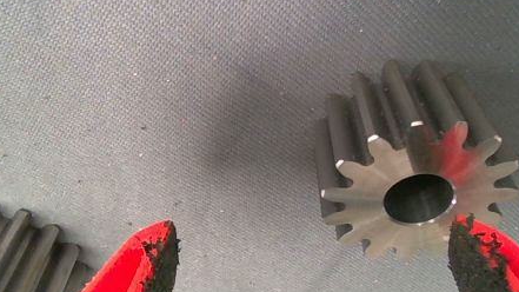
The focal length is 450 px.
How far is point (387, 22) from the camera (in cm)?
10.0
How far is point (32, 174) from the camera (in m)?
0.123
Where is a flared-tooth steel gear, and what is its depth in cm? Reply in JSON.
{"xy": [411, 156], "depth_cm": 9.0}
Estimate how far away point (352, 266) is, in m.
0.149
